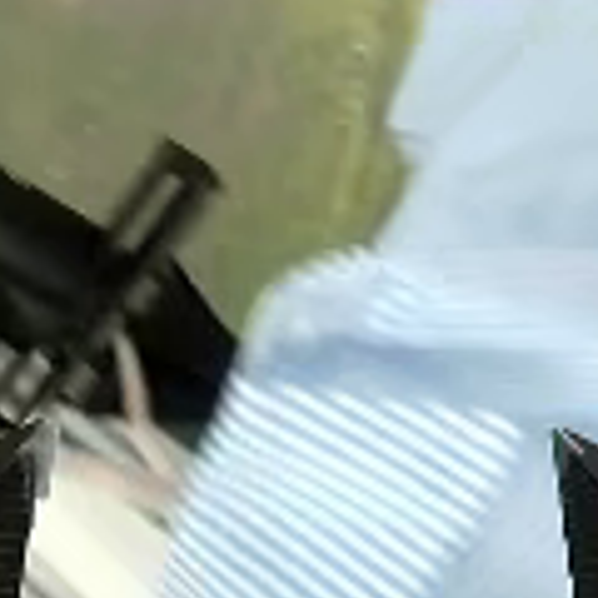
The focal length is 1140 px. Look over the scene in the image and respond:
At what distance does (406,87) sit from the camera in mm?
534

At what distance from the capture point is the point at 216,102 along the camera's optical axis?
60.0 cm

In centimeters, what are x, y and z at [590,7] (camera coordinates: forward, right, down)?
(49.7, 12.5, -12.5)

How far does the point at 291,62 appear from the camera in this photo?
1.893ft

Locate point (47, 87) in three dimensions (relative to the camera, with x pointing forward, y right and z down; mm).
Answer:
(670, -147, -123)

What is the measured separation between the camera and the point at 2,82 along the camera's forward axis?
2.262ft

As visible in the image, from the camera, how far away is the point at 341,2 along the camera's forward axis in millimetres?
565

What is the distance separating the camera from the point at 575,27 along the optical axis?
0.496 metres

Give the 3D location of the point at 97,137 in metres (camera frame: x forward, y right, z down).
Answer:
(0.643, -0.113, -0.091)

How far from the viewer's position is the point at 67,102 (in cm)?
66.0

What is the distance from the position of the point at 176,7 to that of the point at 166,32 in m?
0.014

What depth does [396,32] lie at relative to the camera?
1.783ft

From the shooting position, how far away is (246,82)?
59.1cm
